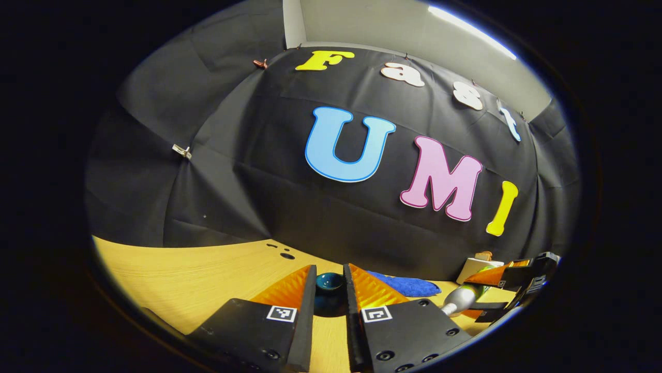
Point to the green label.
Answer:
(463, 298)

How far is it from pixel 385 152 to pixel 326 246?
0.466 meters

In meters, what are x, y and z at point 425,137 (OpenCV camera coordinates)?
(0.386, -0.256, 0.562)

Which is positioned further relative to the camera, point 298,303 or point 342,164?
point 342,164

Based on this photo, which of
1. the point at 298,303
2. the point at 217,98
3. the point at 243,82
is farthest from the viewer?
the point at 243,82

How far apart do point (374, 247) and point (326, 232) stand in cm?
19.7

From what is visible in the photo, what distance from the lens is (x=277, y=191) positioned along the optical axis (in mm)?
621

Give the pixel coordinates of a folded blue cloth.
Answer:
(408, 285)

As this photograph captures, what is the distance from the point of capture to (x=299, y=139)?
0.611 m

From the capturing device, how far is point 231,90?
1.652 ft

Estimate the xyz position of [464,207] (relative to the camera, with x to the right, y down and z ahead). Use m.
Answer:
(0.535, 0.066, 0.504)

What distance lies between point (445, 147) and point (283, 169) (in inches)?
26.39

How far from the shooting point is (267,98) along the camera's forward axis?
0.634 metres

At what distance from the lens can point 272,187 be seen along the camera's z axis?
62.0cm

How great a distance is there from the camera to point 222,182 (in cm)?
56.3

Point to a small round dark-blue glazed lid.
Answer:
[329, 282]

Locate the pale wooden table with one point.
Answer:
(196, 275)

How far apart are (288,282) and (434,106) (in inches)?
34.63

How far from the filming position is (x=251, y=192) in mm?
632

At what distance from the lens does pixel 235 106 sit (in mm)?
549
